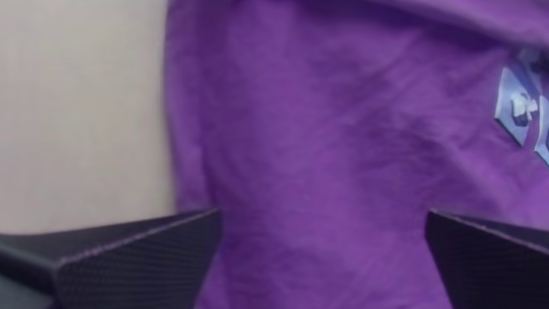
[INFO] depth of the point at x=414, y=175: 0.209 metres.
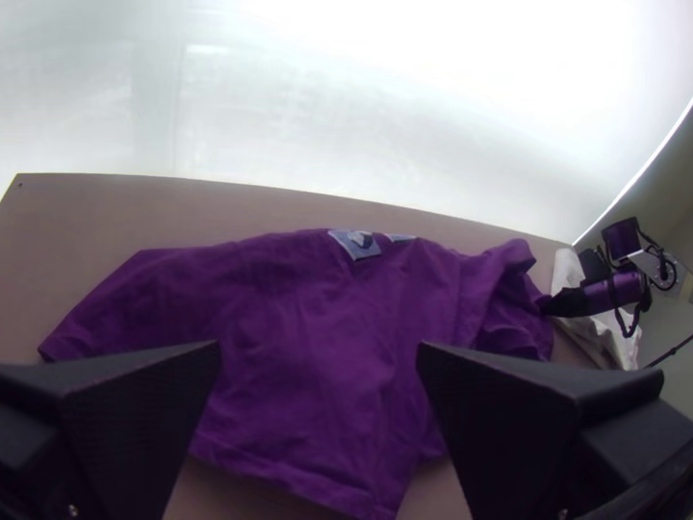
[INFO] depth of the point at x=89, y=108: 0.375 metres.
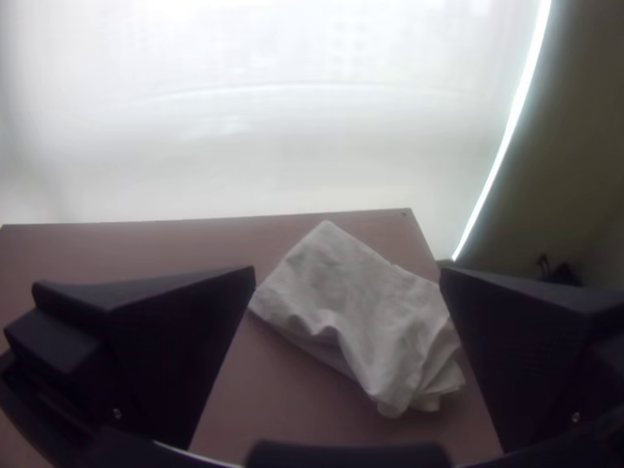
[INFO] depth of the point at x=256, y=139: 0.604 metres.
